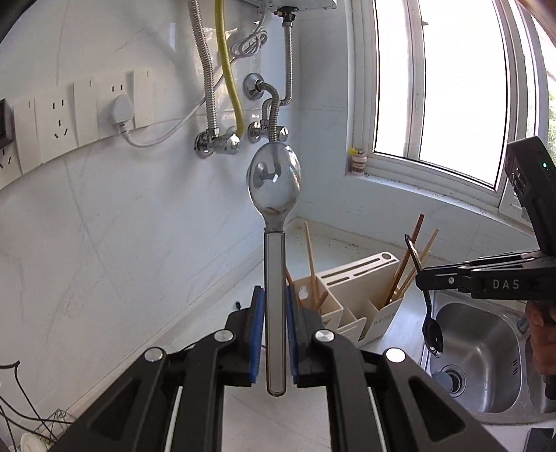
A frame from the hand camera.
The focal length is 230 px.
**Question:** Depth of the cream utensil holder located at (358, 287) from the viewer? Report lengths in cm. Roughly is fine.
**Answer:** 34 cm.

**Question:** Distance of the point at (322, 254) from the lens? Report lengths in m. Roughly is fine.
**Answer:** 0.65 m.

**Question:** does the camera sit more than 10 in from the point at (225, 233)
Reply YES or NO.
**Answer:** YES.

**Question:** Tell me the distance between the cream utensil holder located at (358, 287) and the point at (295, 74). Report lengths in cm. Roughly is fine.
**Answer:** 57 cm.

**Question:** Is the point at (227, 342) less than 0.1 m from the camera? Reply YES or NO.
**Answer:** YES.

